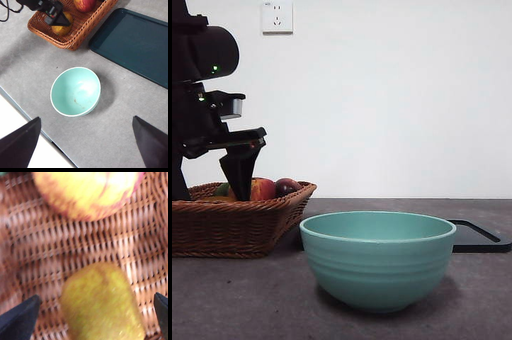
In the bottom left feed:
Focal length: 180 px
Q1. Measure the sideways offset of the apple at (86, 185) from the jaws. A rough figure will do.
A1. left: 6 millimetres

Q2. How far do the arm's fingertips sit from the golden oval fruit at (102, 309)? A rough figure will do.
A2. 13 millimetres

